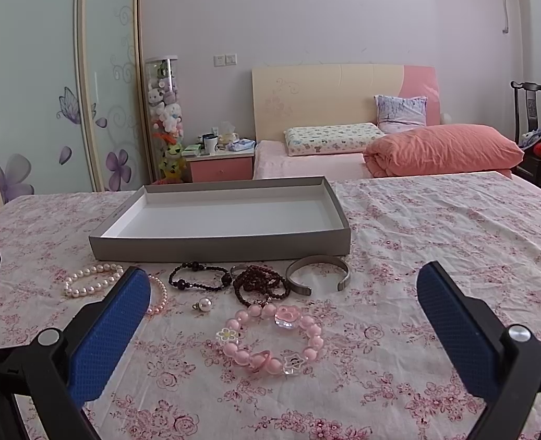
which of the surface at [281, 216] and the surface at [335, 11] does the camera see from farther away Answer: the surface at [335, 11]
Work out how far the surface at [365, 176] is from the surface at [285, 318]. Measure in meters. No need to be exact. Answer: 1.4 meters
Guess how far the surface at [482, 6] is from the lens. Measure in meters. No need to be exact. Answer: 1.9 meters
